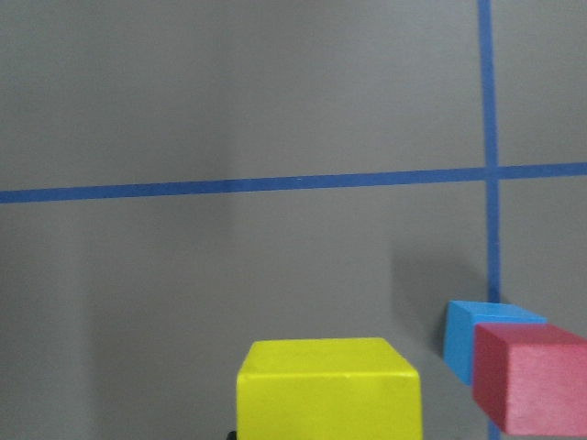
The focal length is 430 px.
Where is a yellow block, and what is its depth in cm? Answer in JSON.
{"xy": [303, 389], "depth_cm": 11.9}
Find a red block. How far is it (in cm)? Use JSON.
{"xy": [528, 366], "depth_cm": 22.6}
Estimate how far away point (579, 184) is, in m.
0.33
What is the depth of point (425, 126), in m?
0.33
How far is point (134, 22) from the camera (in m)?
0.33
